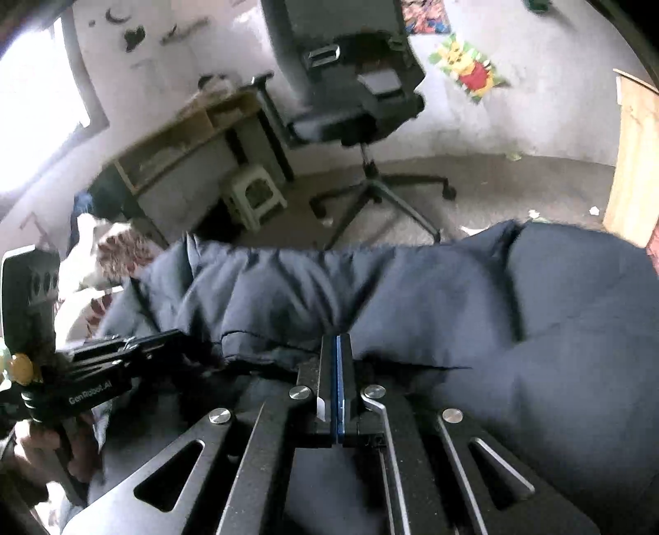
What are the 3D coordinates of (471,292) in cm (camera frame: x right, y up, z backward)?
(7.4, -0.8, -11.9)

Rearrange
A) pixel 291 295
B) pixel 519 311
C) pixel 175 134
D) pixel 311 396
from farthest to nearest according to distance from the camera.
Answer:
pixel 175 134
pixel 291 295
pixel 519 311
pixel 311 396

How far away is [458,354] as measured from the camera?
10.6 cm

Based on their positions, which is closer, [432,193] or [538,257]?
[538,257]

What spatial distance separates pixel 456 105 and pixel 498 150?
392 mm

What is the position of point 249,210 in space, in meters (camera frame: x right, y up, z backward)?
(-0.438, 0.362, -1.273)

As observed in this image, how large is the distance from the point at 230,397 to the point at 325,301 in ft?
0.308

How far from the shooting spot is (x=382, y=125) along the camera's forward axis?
0.599m

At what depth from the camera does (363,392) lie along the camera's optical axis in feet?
0.264

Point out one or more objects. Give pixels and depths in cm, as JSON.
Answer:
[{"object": "dark navy padded jacket", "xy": [452, 296], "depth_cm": 12.2}]

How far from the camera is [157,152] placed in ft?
2.265

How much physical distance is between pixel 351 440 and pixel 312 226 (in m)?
1.141

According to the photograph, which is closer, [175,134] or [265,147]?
[175,134]

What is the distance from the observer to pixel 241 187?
121.0 cm

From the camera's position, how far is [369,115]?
571 mm

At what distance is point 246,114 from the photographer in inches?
44.61

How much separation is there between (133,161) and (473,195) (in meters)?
1.369

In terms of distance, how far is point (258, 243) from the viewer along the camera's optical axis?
1219 mm
